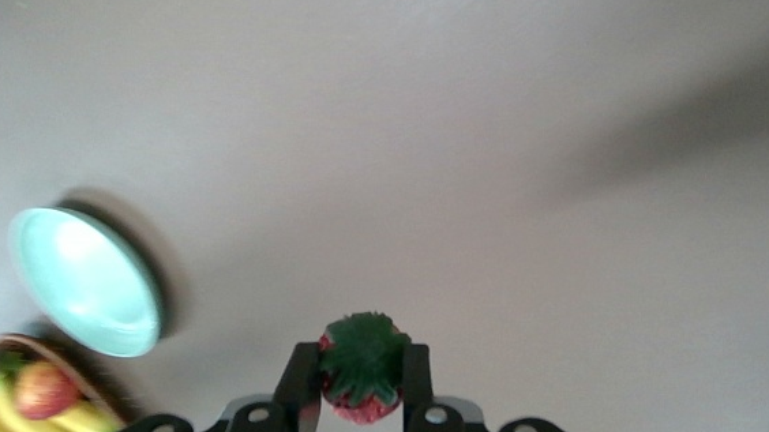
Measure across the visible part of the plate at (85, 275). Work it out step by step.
True size ~ 20.7 cm
Opposite edges: (21, 213), (153, 345)
Size in pixels = sqrt((153 - 21)**2 + (345 - 213)**2) = 187 px
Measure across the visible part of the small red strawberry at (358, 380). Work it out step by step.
True size ~ 3.0 cm
Opposite edges: (352, 420), (369, 312)
Size in pixels = sqrt((369 - 352)**2 + (420 - 312)**2) = 109 px
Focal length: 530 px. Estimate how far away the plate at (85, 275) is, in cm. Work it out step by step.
Distance = focal length * true size / size in pixels = 530 * 20.7 / 187 = 58.7 cm
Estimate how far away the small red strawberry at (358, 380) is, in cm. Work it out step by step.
Distance = focal length * true size / size in pixels = 530 * 3.0 / 109 = 14.6 cm
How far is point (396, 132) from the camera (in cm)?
38.5
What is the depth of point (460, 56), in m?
0.343
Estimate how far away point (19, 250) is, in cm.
61.0
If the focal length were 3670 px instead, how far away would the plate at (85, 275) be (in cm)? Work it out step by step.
Distance = focal length * true size / size in pixels = 3670 * 20.7 / 187 = 406.3 cm
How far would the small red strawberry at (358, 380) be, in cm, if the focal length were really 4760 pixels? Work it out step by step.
Distance = focal length * true size / size in pixels = 4760 * 3.0 / 109 = 131.0 cm
